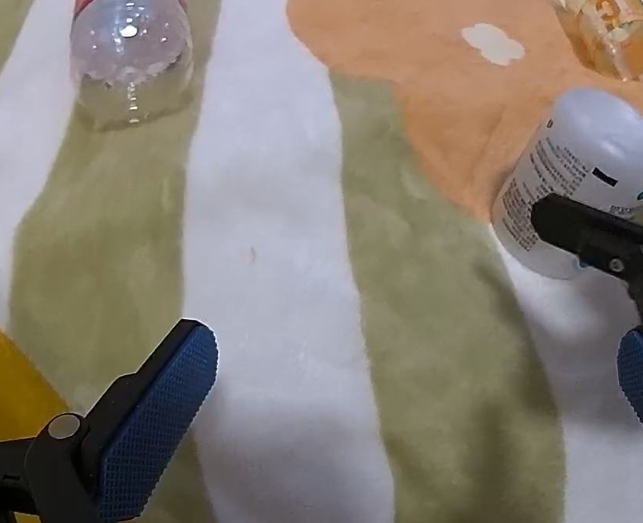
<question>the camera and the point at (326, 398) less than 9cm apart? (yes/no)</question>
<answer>no</answer>
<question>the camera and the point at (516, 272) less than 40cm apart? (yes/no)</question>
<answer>yes</answer>
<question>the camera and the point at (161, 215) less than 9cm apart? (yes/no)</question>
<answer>no</answer>
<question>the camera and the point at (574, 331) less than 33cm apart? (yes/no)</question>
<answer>yes</answer>
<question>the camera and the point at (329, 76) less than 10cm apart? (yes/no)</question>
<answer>no</answer>
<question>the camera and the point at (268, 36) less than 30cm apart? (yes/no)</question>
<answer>yes</answer>
